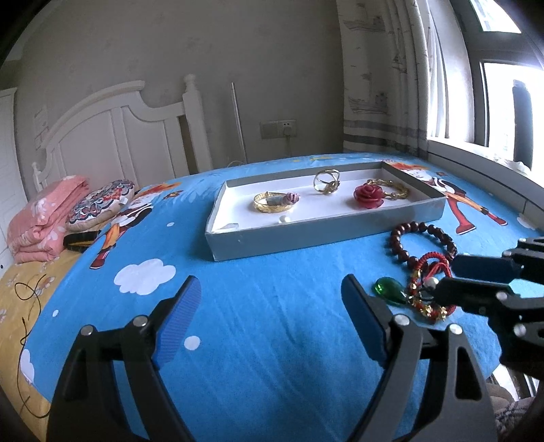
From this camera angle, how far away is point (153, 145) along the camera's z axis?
0.900 m

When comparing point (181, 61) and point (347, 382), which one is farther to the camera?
point (181, 61)

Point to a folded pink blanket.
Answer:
(44, 218)

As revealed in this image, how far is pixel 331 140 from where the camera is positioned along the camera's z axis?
1007 millimetres

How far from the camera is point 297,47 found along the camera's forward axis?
0.759m

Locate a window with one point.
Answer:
(503, 92)

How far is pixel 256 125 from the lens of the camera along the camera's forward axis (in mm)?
950

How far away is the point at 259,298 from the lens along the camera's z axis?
16.1 cm

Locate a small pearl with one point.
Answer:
(284, 219)

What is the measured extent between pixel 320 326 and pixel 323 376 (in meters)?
0.038

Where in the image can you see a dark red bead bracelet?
[396, 235]

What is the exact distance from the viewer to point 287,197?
0.267 m

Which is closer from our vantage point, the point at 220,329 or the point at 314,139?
the point at 220,329

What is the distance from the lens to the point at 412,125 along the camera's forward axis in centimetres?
48.4

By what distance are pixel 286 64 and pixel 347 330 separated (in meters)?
1.088

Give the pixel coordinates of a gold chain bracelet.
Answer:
[394, 190]

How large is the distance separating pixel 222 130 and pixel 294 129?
35.6cm

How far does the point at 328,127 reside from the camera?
974 mm

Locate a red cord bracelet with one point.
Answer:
(432, 262)

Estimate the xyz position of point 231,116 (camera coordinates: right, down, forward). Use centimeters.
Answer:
(-19.3, -52.2, 90.9)

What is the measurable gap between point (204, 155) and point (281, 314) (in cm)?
95.5

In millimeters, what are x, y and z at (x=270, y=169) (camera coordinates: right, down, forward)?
(-1, -128, 484)

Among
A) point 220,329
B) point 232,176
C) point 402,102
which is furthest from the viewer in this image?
point 402,102
